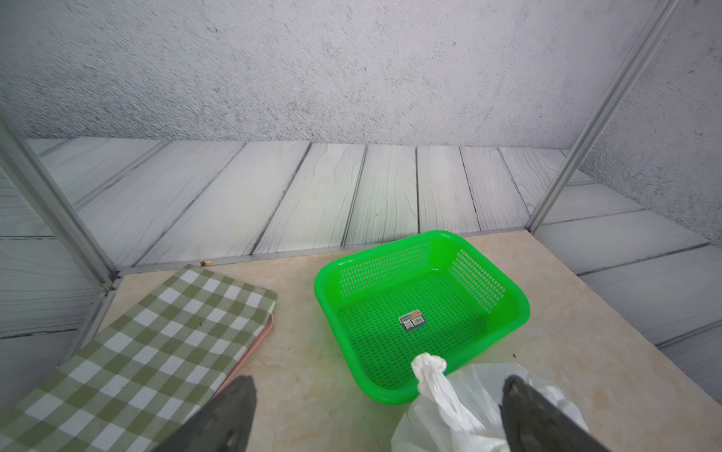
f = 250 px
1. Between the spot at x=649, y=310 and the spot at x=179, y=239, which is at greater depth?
spot at x=649, y=310
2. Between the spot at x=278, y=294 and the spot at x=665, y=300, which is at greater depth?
spot at x=665, y=300
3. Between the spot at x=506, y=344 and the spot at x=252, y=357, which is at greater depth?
spot at x=506, y=344
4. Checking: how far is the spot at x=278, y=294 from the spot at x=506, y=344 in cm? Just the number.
46.9
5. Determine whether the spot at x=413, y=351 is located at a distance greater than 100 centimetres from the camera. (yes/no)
no
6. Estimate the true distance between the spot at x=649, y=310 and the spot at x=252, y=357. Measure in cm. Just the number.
90.1
